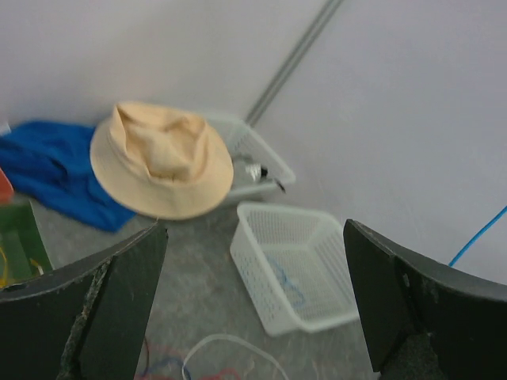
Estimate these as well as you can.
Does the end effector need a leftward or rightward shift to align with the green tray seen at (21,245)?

Left

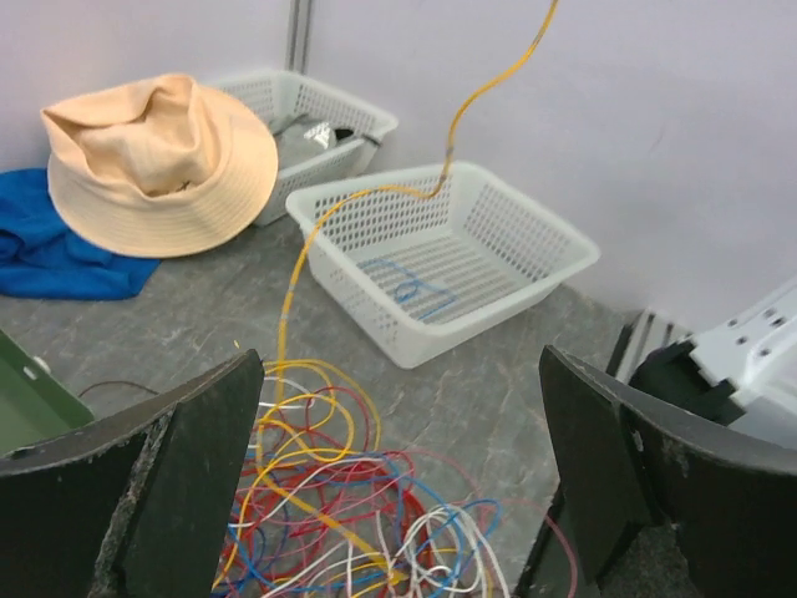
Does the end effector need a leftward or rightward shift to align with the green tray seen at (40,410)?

Left

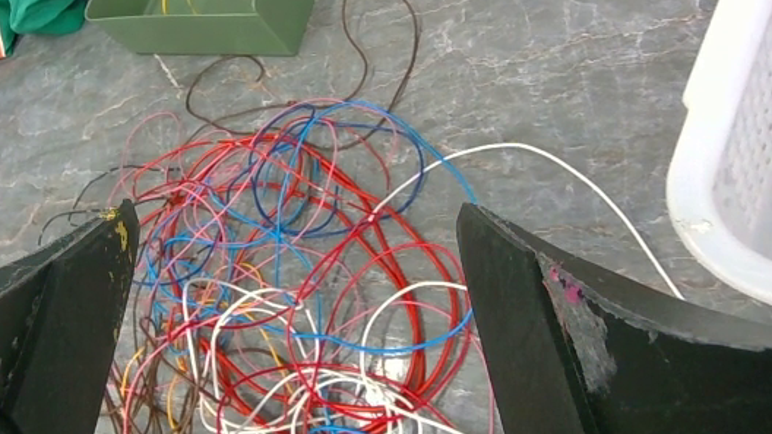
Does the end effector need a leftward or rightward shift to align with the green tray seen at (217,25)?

Left

